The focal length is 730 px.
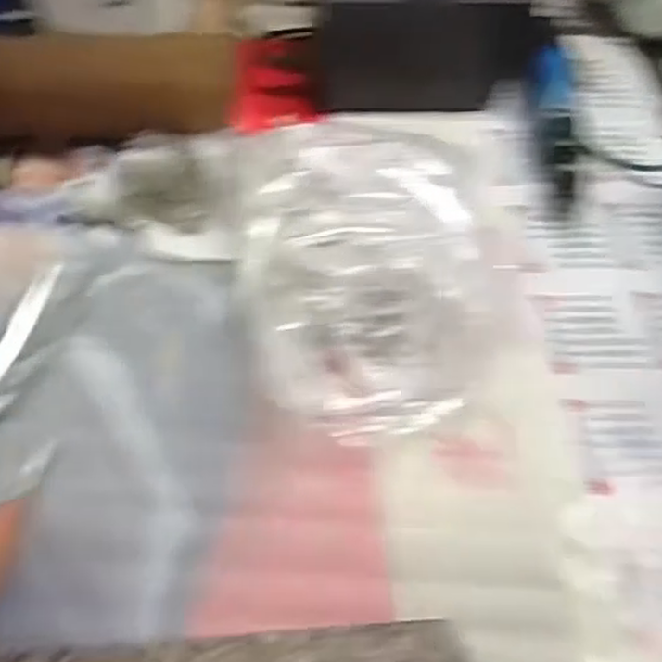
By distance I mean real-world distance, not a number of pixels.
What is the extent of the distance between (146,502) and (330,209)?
0.211m

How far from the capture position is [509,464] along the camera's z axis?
1.426 ft

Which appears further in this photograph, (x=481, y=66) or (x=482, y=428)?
(x=481, y=66)

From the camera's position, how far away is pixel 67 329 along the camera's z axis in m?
0.464

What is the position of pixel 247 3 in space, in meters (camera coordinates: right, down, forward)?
(-0.076, -0.287, 0.635)

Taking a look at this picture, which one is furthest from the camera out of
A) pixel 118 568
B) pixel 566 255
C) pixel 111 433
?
pixel 566 255

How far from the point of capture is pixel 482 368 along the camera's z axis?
0.464 m

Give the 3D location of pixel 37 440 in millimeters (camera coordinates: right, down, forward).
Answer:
(-172, 64, 421)

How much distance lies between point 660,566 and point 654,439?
0.085 meters

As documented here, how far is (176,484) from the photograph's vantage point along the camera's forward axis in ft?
1.378

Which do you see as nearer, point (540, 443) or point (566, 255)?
point (540, 443)

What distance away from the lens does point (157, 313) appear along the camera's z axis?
1.558 ft

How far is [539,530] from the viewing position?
419 mm

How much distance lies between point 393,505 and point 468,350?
11.4 cm

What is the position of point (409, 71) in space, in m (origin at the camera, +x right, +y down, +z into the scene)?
(0.066, -0.226, 0.639)

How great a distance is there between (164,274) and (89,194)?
9.0 centimetres

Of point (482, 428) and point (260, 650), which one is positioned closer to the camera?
point (260, 650)

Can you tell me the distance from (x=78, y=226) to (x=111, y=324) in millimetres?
87

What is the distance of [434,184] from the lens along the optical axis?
18.29 inches

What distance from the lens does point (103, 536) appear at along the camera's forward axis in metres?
0.397

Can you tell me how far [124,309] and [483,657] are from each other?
0.966 feet

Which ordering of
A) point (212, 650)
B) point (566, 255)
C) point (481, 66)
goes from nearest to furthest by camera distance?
point (212, 650), point (566, 255), point (481, 66)

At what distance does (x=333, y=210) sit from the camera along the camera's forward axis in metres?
0.466
